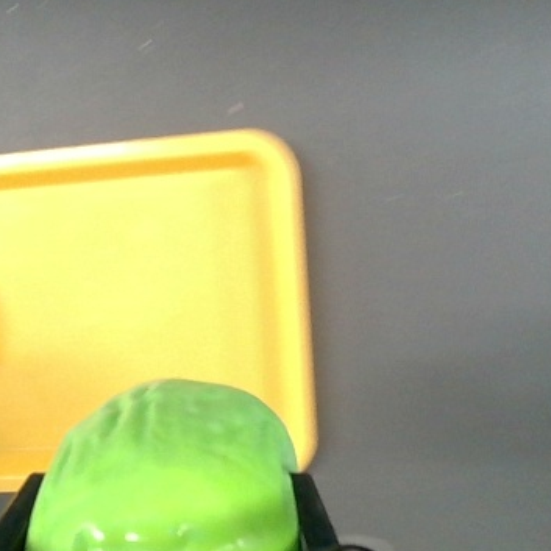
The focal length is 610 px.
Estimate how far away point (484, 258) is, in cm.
44.1
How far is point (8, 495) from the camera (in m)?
0.509
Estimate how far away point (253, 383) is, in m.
0.472
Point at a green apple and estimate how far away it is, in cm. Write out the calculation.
Location: (163, 523)
Endpoints: (30, 525), (298, 525)
Span in the image = 298 - 30 = 268 px
Physical span ≈ 5.9 cm
Distance = focal length · physical span / span in the image = 610 · 5.9 / 268 = 13.4 cm
